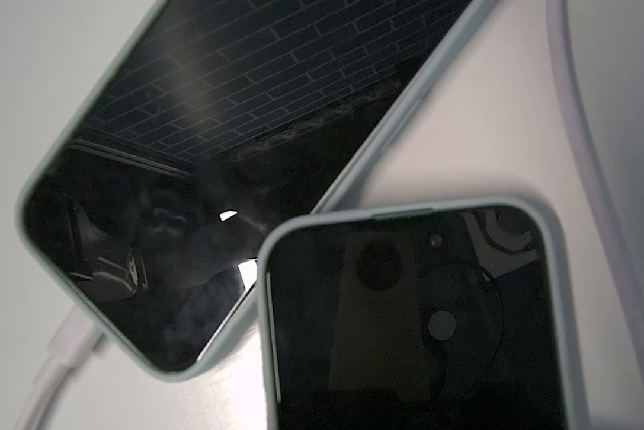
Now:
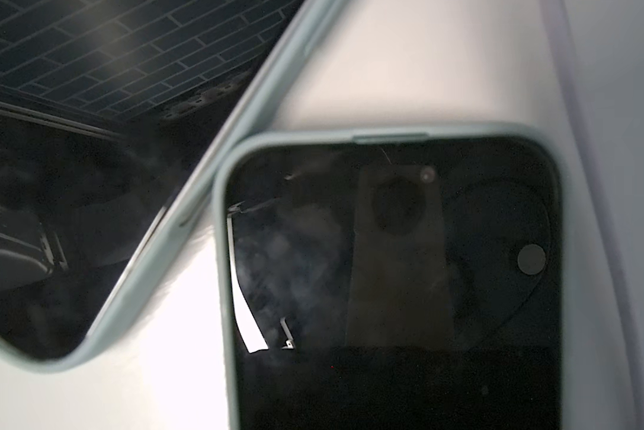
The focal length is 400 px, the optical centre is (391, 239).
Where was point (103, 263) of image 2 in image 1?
[220, 299]
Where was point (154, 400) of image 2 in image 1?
[241, 416]
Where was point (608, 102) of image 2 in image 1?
[633, 192]
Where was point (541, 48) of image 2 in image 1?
[573, 147]
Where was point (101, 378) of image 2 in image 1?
[203, 392]
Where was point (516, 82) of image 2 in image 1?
[551, 173]
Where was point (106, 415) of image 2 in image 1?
[203, 424]
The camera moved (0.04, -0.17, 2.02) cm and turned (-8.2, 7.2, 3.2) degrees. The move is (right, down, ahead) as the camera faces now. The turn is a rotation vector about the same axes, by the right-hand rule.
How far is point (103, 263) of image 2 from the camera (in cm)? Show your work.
Match in image 1: (220, 299)
Lens distortion: small
Without the rotation = (220, 299) rotated by (8.2, -7.2, -3.2) degrees = (162, 255)
Disparity in x = 162 - 103 = 59 px
Pixels from centre = 162 - 391 = -229 px
Depth = (focal length × move right - pixels from centre × move ahead) / disparity = (400 × 0.04 - (-229) × 2.02) / 59 = (16 - (-462.58)) / 59 = 478.58 / 59 = 8.1 cm
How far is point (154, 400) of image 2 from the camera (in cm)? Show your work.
Match in image 1: (241, 416)
Lens distortion: small, but non-square pixels can throw off triangulation
Estimated depth ≈ 9.3 cm
